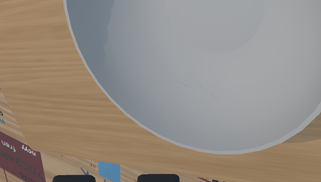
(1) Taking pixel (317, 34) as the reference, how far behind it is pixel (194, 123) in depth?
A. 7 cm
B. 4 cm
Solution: A
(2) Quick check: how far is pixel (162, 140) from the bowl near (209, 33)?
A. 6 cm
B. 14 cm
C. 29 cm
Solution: B
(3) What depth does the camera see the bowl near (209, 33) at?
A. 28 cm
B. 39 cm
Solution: A
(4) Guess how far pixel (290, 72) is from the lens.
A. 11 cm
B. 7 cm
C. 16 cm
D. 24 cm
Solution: D
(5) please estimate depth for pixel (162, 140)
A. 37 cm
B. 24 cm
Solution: A
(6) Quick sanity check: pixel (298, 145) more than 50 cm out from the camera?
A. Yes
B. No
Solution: B
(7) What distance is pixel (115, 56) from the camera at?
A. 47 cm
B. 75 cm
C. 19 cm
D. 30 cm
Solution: D
